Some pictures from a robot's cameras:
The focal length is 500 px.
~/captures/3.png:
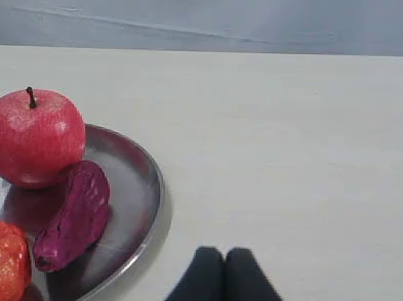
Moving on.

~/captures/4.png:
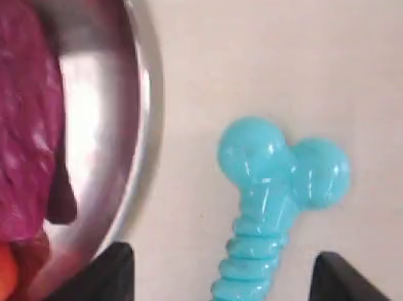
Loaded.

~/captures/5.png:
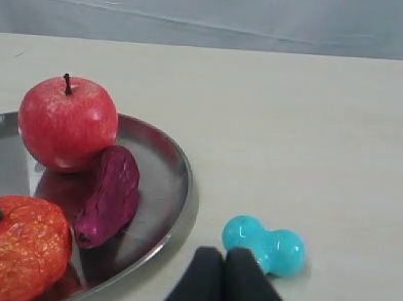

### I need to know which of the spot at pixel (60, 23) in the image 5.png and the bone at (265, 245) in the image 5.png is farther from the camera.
The spot at pixel (60, 23) in the image 5.png.

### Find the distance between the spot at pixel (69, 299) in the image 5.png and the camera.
~31.7 centimetres.

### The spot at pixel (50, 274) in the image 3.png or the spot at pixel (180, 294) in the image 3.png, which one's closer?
The spot at pixel (180, 294) in the image 3.png.

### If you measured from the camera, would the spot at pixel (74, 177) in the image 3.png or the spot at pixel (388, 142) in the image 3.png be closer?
The spot at pixel (74, 177) in the image 3.png.

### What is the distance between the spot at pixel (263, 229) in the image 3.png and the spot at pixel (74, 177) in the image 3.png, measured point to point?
~15.2 centimetres.

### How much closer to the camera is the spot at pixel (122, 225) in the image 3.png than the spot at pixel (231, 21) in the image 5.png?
55.6 centimetres.

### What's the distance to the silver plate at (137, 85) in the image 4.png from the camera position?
~24.5 centimetres.

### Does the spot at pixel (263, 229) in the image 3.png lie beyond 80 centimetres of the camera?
No.

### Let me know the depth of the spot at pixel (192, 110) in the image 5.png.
~53.7 centimetres.

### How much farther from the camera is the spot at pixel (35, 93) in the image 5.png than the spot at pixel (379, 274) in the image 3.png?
7.5 centimetres.

